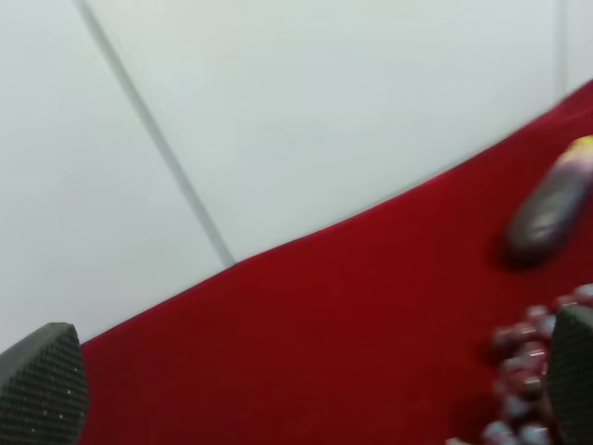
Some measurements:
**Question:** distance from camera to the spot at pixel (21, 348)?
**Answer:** In camera coordinates, the spot at pixel (21, 348) has a depth of 4.1 in.

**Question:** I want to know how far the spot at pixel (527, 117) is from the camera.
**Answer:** The camera sees the spot at pixel (527, 117) at a depth of 24.3 in.

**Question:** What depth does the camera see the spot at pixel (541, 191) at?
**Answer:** The range from the camera to the spot at pixel (541, 191) is 18.7 in.

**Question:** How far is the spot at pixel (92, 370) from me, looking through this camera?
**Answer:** The spot at pixel (92, 370) has a depth from the camera of 21.3 in.

